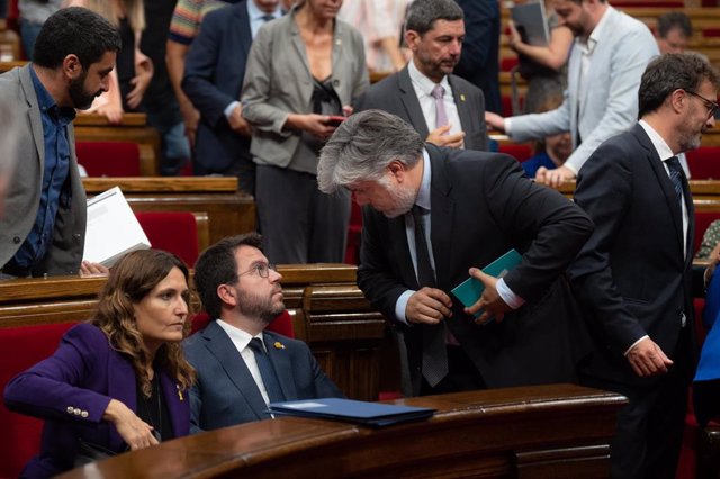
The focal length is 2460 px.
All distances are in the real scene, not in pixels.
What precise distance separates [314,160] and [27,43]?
7.87 feet

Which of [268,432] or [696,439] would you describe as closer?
[268,432]

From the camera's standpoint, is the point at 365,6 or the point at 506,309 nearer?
the point at 506,309

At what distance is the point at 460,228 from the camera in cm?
527

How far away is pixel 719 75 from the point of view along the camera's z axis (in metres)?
5.96

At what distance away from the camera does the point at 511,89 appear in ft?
39.8

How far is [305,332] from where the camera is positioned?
6176 mm

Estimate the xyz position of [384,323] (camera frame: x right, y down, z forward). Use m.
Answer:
(0.06, 0.21, 6.30)

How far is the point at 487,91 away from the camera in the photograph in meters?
10.1

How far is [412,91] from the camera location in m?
7.28

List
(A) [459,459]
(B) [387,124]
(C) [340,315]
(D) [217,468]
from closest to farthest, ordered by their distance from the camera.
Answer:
(D) [217,468], (A) [459,459], (B) [387,124], (C) [340,315]

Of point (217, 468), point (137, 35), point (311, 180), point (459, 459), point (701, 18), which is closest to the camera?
point (217, 468)

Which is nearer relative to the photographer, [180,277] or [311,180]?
[180,277]

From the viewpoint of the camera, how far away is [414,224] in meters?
5.37

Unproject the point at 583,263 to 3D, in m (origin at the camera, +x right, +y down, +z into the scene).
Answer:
(0.51, 0.06, 5.61)

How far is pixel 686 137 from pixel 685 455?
55.0 inches

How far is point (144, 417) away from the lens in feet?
15.1

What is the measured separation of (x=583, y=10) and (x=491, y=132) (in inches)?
98.1

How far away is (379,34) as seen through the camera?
33.3 feet

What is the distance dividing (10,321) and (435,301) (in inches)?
35.0

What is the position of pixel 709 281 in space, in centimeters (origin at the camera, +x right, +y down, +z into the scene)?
(87, 10, 611)

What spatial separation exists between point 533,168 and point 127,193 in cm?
189

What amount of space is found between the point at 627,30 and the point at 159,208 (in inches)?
63.4
